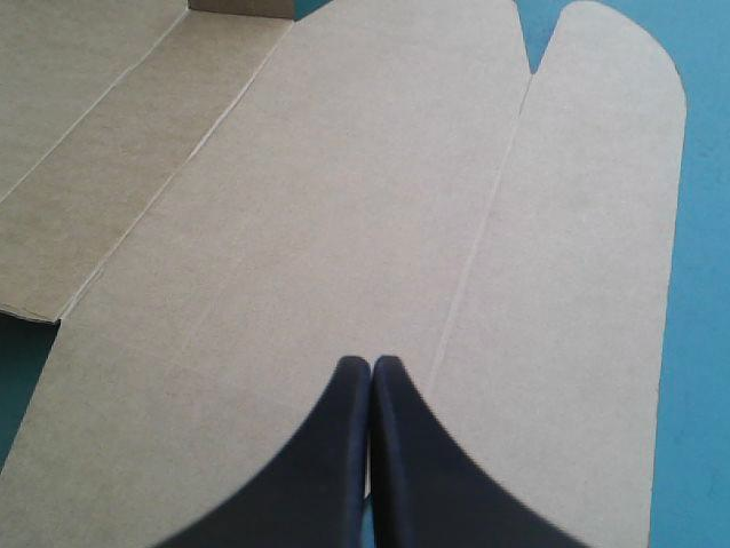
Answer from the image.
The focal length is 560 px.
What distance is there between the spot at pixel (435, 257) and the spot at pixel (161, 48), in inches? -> The direct distance between the spot at pixel (435, 257) and the spot at pixel (161, 48) works out to 10.7 inches.
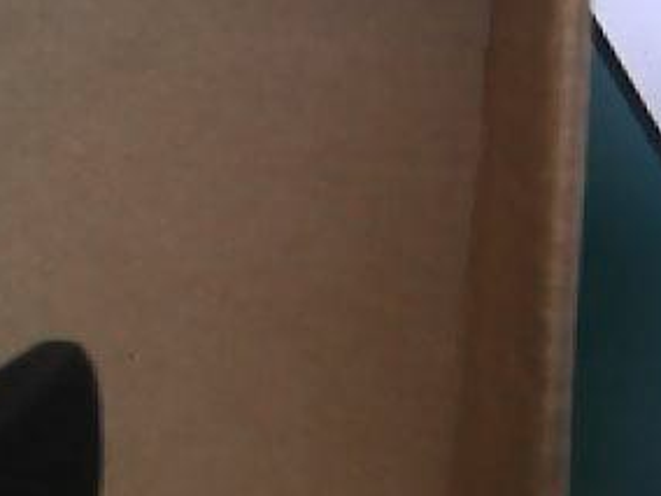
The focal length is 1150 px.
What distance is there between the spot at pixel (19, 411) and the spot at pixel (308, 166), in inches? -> The direct distance between the spot at pixel (19, 411) and the spot at pixel (308, 166) works out to 4.6 inches.
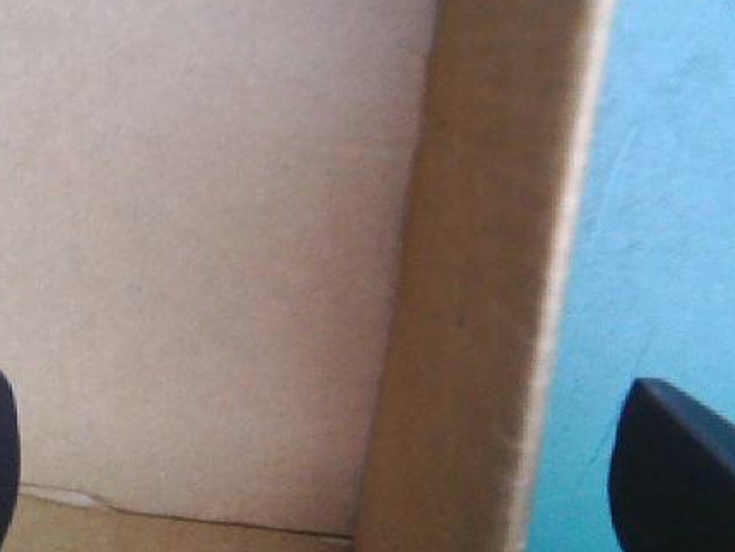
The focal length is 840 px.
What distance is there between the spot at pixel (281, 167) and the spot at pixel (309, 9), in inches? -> The direct distance between the spot at pixel (281, 167) and the spot at pixel (309, 9) works out to 1.5 inches.
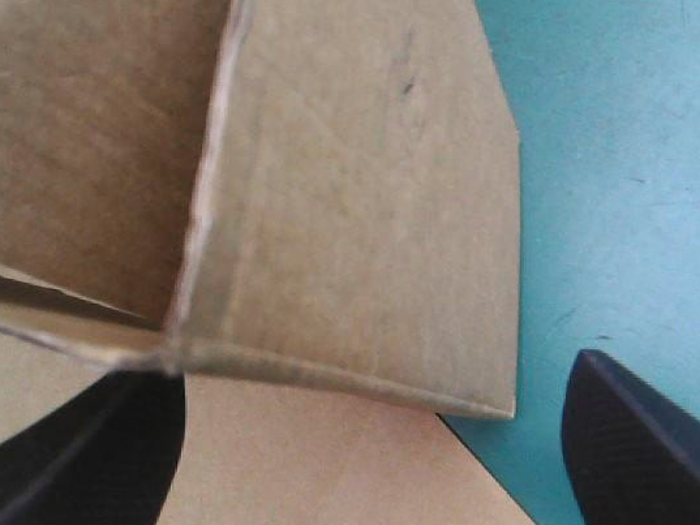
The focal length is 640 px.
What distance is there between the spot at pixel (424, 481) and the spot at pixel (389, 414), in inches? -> The direct distance between the spot at pixel (424, 481) and the spot at pixel (389, 414) works out to 1.0 inches.
